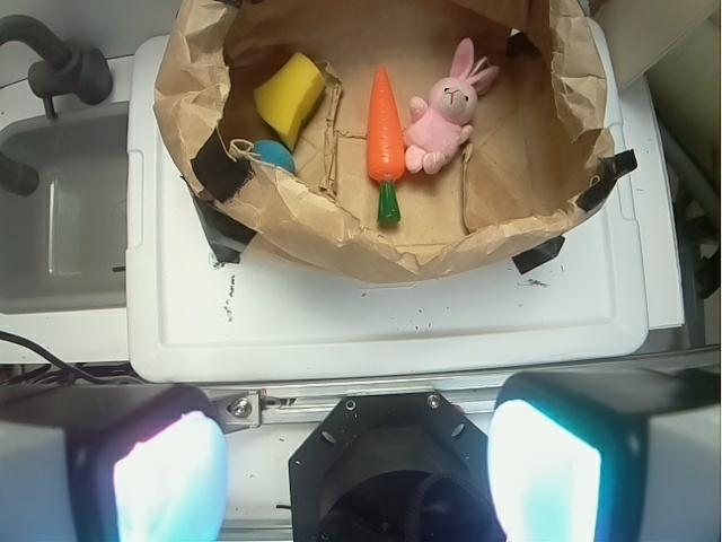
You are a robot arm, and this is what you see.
[request] Is the spot at pixel (237, 295) set back farther from the camera than the grey sink? Write 1 for yes and 0 for no.
[reply] 0
[request] Check whether the camera can see a bunny. Write 1 for yes and 0 for no.
[reply] 1
[request] how far away is the spot at pixel (319, 24) from the camera in this shot
Report lengths in centimeters.
[reply] 28.8
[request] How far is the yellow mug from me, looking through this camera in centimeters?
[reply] not in frame
[request] Do you have the carrot in sight? Write 1 for yes and 0 for no.
[reply] 1
[request] Point to the white lid.
[reply] (395, 309)
